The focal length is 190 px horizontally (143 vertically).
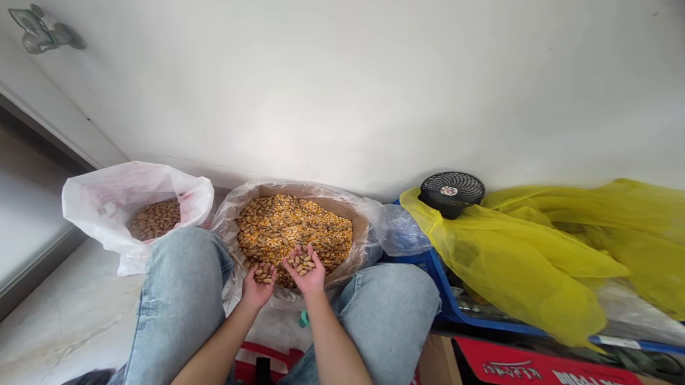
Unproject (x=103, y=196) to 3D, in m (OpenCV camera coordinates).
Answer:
(-0.723, 0.013, 0.411)

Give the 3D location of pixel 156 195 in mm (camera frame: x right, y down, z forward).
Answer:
(-722, 14, 589)

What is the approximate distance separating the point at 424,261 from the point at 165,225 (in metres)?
0.887

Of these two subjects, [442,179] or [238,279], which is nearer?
[238,279]

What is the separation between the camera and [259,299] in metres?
0.357

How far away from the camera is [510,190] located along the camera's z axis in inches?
29.31

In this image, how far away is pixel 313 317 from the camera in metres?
0.361

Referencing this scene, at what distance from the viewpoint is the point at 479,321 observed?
47.7 cm

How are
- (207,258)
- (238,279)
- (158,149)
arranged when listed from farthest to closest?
(158,149) → (238,279) → (207,258)

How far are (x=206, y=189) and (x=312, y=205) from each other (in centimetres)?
40.5

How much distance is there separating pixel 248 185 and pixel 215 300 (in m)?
0.451

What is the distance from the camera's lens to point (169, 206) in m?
0.645

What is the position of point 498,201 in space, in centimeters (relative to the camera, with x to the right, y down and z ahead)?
(44.5, 3.8, 74.0)

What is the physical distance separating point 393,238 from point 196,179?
0.677 meters

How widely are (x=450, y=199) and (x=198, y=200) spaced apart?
0.780m

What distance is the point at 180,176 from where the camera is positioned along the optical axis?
520 millimetres

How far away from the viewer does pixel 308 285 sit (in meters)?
0.421

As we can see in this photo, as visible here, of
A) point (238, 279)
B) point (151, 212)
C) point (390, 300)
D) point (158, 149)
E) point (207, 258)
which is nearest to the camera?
point (207, 258)

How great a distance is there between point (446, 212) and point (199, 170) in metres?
0.870

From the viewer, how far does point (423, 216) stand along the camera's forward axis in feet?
2.001

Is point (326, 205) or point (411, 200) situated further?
point (326, 205)

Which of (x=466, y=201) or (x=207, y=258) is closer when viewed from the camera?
(x=207, y=258)

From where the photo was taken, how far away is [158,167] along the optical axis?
1.572ft
